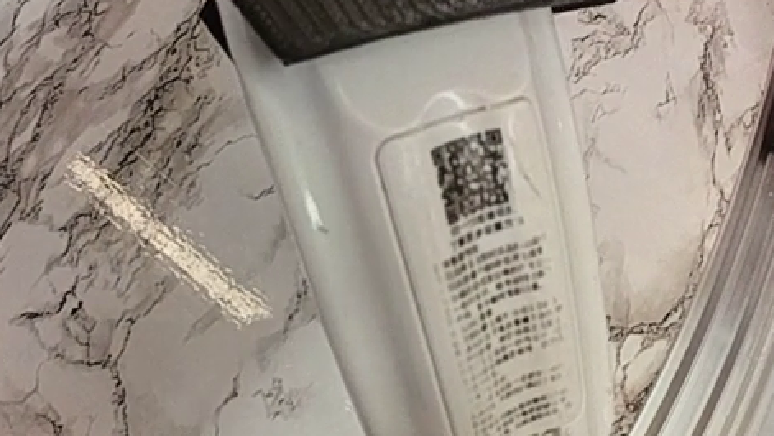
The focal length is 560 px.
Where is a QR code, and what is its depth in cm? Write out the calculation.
Pixel: (472, 163)
Edges: (465, 137), (482, 209)
Size in the image = √((482 − 465)² + (209 − 137)²) = 74 px
Real size ≈ 1.0 cm
Distance from the camera = focal length × real size / size in the image = 560 × 1.0 / 74 = 7.6 cm
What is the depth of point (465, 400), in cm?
8.0
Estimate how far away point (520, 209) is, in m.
0.076
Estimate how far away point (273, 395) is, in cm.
20.9
